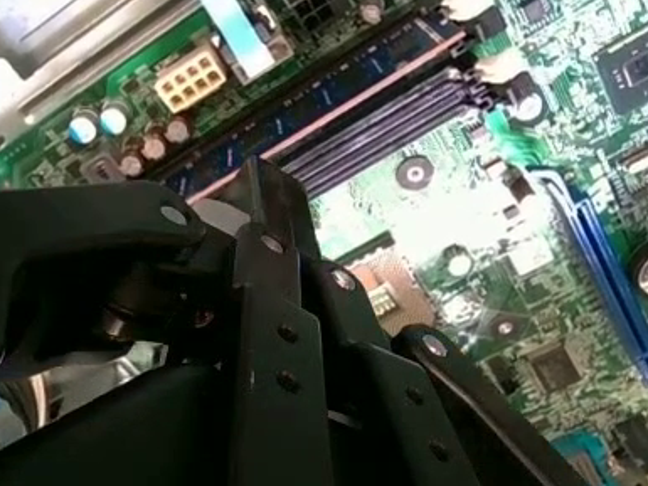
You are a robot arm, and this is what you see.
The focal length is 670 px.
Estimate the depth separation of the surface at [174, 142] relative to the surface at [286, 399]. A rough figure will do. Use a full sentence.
The depth of the surface at [174, 142] exceeds that of the surface at [286, 399] by 12 cm.

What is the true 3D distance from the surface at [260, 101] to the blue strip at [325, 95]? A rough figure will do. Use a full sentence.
The vector from the surface at [260, 101] to the blue strip at [325, 95] has a length of 3 cm.

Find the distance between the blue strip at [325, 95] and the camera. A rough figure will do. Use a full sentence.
The photo places the blue strip at [325, 95] at a depth of 18 cm.

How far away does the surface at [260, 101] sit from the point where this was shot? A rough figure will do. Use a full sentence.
From where the picture was taken, the surface at [260, 101] is about 20 cm away.

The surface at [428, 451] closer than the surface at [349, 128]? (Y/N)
Y

